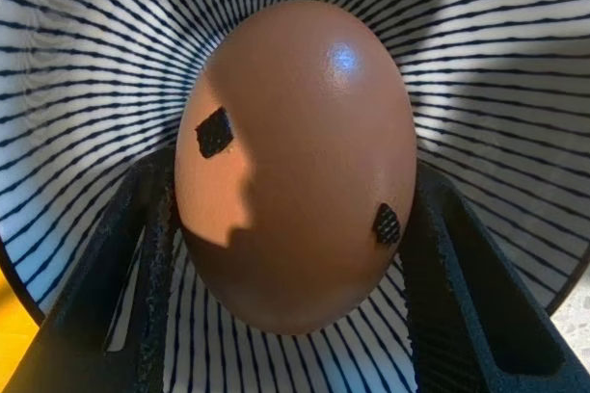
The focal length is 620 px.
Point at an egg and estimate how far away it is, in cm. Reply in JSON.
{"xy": [297, 123], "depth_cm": 9.2}
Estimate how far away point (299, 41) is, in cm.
9.4
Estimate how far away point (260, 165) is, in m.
0.093
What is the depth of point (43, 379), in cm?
7.8
